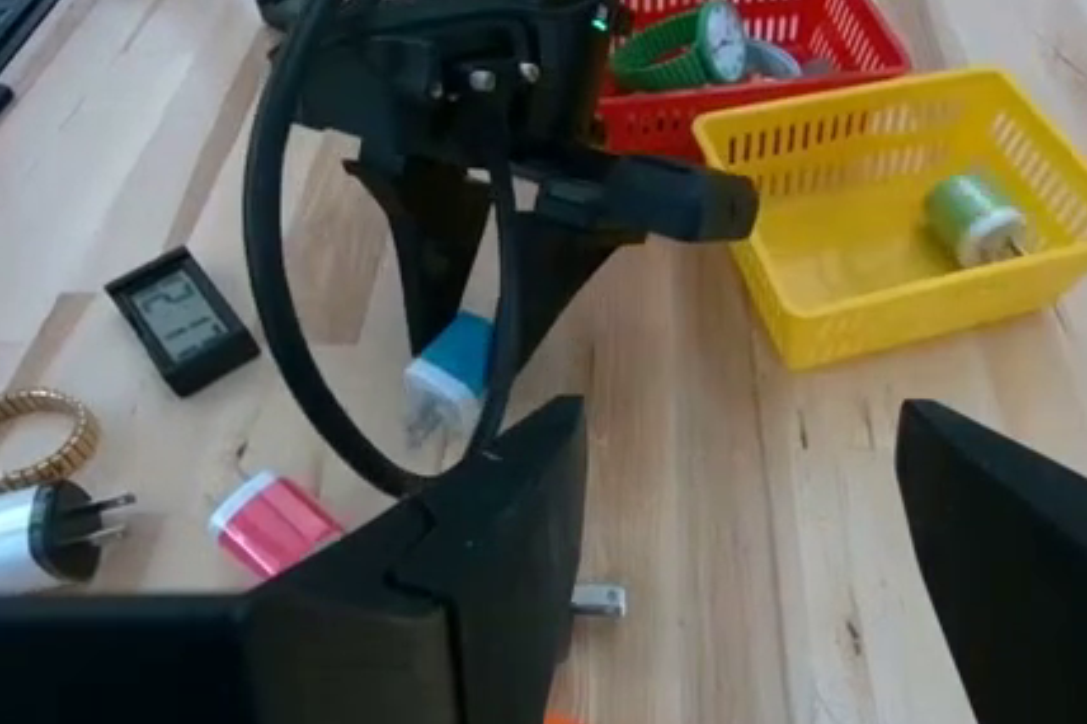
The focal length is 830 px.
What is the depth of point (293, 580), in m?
0.060
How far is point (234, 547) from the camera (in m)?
0.260
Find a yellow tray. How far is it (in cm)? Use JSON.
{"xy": [895, 135], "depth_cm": 38.6}
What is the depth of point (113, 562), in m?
0.282
